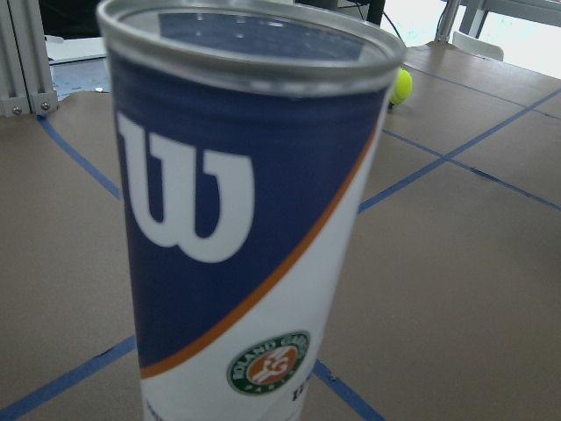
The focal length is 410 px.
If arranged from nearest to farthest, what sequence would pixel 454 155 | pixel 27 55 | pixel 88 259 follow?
1. pixel 88 259
2. pixel 27 55
3. pixel 454 155

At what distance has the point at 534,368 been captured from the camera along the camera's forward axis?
290 millimetres

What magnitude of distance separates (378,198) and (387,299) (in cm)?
15.5

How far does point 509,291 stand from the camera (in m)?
0.356

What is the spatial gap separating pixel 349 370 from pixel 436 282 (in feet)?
0.425

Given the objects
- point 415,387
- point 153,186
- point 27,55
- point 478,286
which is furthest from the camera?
point 27,55

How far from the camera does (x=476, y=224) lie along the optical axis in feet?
1.440

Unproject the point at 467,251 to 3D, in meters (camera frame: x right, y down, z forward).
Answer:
(0.183, 0.038, 0.398)

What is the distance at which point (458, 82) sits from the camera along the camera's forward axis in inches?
35.82

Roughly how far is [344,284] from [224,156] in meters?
0.252

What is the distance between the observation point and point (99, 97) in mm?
578

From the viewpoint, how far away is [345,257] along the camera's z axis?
1.196 ft

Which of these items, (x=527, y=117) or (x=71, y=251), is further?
(x=527, y=117)

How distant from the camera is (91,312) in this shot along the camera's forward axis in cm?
28.1

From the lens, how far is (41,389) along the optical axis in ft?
0.763

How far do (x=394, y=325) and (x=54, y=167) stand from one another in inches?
14.35

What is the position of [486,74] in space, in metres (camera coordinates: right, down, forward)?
(0.510, -0.343, 1.007)

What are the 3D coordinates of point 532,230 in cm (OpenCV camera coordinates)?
(27.6, 2.0, 44.5)

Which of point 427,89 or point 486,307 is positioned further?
point 427,89

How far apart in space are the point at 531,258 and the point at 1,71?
23.84 inches

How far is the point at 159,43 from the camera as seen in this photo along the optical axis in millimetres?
76

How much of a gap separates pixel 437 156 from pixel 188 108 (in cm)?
54.8

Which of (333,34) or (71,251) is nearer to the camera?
(333,34)
